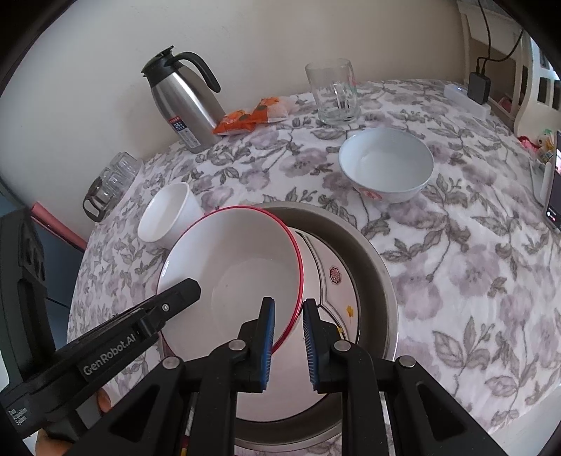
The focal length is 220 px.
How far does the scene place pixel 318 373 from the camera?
67 mm

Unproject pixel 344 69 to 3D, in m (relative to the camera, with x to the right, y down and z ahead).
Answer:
(0.095, -0.282, 0.245)

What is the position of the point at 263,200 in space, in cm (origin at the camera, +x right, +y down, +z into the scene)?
(-3.0, -6.9, 30.8)

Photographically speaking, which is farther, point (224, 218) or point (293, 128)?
point (293, 128)

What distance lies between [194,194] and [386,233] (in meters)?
0.337

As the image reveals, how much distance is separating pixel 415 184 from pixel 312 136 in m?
0.205

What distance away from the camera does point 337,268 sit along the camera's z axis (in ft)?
0.565

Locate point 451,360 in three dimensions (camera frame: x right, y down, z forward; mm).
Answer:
(163, 111, 141)

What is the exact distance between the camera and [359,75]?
0.399 metres

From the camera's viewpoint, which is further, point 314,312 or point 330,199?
point 330,199

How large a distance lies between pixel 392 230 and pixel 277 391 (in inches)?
7.91

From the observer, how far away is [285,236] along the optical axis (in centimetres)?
13.8

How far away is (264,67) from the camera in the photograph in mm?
403

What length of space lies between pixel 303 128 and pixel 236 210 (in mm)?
286

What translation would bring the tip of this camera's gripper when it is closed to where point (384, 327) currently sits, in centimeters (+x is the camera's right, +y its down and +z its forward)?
(6.9, 2.0, 0.4)

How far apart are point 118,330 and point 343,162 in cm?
25.3

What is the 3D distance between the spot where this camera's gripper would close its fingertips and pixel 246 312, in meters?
0.051

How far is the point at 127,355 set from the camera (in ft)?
0.221

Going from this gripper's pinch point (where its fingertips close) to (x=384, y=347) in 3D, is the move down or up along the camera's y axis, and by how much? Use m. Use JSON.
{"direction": "down", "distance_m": 0.033}

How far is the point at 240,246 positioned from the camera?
0.175 meters

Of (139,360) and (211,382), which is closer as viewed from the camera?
(211,382)

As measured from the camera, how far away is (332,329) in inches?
3.73

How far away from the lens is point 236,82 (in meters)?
0.433

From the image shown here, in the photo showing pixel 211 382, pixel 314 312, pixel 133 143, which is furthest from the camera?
pixel 133 143

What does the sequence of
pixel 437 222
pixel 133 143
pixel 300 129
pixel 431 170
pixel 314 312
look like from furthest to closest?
pixel 133 143 > pixel 300 129 > pixel 437 222 > pixel 431 170 > pixel 314 312

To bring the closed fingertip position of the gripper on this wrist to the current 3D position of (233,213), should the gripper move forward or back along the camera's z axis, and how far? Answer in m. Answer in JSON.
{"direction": "forward", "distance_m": 0.026}

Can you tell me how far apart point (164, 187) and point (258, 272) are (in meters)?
0.269
